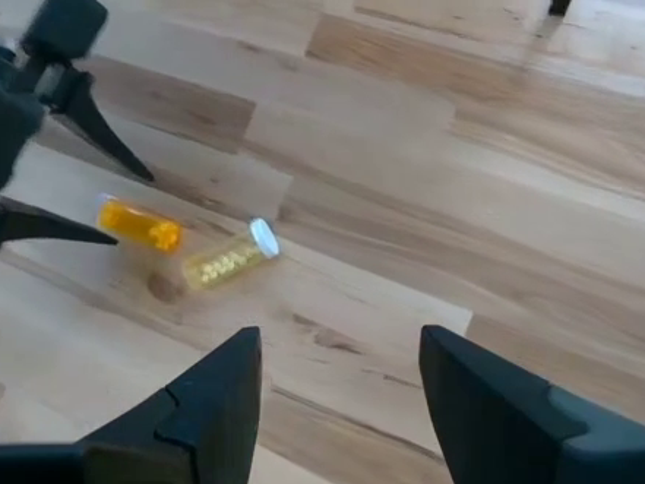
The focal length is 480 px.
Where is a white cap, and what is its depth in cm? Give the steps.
Location: (259, 228)
Edge pixels: (253, 220), (275, 256)
Apparent size = √((275 − 253)² + (256 − 220)²) = 42 px
Physical size ≈ 2.8 cm
Depth = focal length × physical size ÷ apparent size = 480 × 2.8 ÷ 42 = 32.0 cm
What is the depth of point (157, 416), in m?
0.066
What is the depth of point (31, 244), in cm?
37.3
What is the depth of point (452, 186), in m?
0.310
